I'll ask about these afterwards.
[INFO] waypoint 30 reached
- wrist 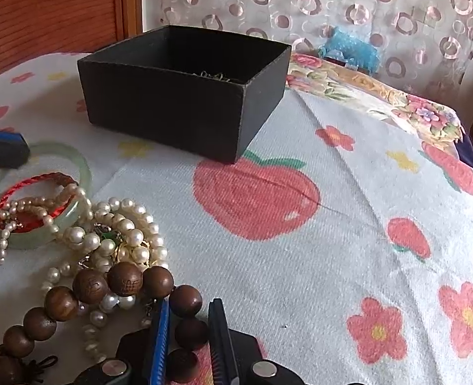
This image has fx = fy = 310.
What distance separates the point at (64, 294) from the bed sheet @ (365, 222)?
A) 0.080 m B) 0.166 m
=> B
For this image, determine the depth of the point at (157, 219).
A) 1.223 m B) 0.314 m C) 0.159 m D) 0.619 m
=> C
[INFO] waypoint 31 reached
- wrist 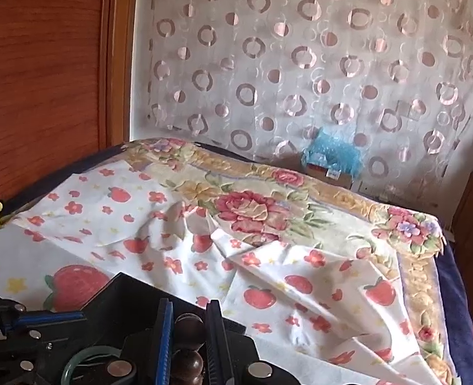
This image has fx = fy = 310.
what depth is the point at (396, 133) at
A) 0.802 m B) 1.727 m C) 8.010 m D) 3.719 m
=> B
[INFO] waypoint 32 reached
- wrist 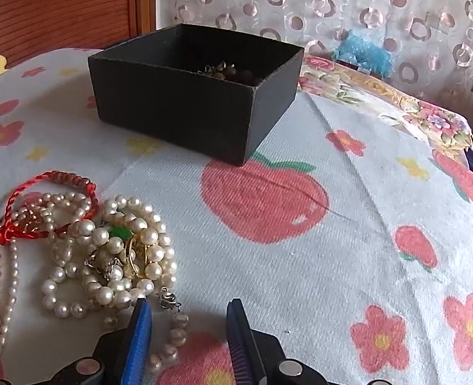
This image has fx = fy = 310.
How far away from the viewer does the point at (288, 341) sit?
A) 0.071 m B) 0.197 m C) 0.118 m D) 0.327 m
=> C
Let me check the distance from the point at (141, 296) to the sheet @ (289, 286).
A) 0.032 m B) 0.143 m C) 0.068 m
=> C
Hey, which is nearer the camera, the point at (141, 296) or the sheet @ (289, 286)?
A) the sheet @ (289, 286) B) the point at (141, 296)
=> B
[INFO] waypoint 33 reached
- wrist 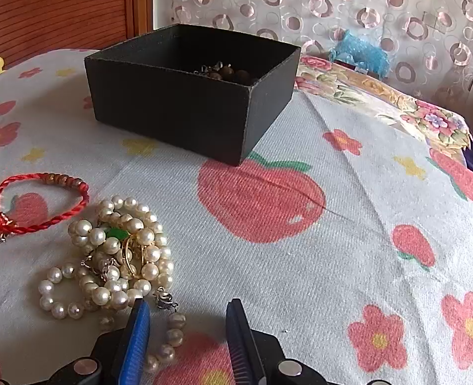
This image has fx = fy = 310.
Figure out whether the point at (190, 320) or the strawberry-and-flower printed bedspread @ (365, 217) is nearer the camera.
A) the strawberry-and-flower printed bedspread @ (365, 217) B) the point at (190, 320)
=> B
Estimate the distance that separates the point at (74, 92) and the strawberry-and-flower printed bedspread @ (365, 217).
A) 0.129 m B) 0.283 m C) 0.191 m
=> B
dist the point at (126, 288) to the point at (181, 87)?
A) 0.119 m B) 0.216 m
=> A
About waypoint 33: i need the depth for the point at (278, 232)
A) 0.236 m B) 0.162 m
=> B
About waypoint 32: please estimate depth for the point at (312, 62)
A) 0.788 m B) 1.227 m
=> B
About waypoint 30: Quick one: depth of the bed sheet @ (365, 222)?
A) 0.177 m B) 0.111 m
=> A
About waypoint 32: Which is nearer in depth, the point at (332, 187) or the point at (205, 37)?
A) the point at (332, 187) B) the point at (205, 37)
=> A
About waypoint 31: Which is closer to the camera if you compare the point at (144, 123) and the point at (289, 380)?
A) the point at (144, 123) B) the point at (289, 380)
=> B
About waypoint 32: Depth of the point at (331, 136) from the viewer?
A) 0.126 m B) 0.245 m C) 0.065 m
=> B
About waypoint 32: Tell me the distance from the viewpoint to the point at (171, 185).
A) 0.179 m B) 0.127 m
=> A
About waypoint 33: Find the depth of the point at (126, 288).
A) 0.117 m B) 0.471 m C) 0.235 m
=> A
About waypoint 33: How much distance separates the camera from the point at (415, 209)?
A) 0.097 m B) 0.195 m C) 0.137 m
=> B
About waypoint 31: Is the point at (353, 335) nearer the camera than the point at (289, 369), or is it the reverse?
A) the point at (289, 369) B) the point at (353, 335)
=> A
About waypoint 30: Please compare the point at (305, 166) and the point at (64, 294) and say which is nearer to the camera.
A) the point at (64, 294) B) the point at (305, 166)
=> A
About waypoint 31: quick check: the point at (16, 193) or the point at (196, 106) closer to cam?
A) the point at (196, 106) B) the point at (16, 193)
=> B
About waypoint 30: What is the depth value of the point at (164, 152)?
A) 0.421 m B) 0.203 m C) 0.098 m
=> B
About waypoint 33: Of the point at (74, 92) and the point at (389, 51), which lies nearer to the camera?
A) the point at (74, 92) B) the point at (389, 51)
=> A
